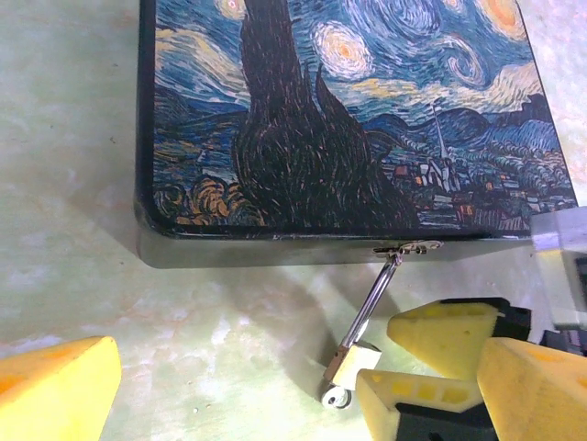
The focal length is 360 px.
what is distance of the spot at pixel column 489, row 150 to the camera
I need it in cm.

19.3

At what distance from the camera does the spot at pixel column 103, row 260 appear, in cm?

18.1

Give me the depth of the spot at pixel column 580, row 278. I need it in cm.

12.8

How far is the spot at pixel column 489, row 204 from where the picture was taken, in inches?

7.1

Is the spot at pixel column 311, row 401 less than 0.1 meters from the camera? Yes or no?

no

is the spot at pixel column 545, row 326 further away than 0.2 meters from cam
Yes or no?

yes

